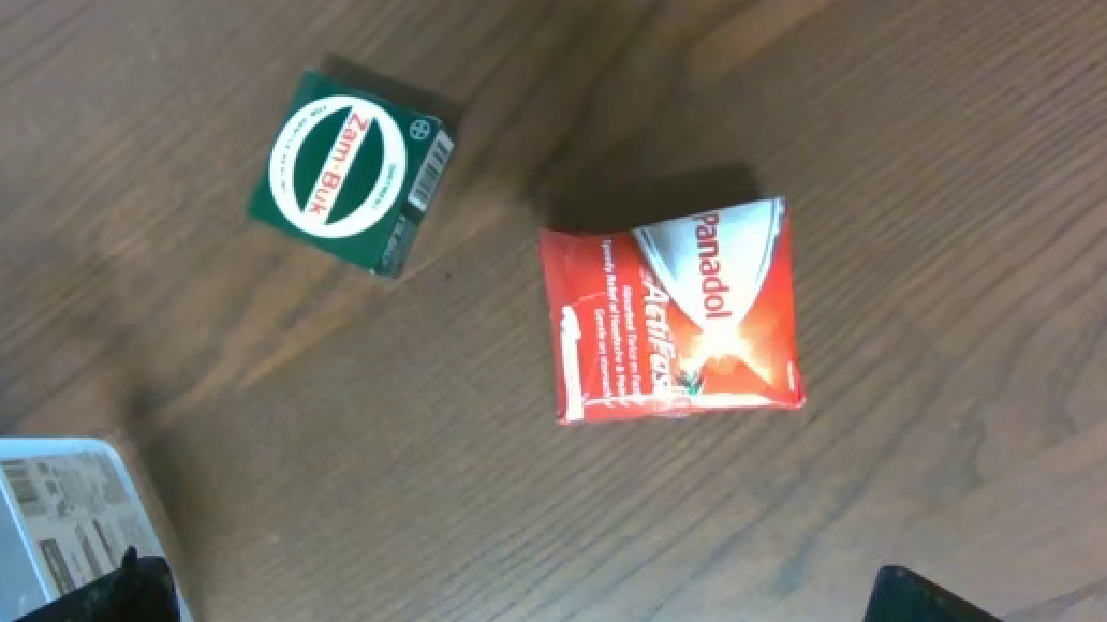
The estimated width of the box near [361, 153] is 6.5cm.
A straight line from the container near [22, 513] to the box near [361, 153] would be 17.7cm long.
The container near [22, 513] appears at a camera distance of 24.2cm.
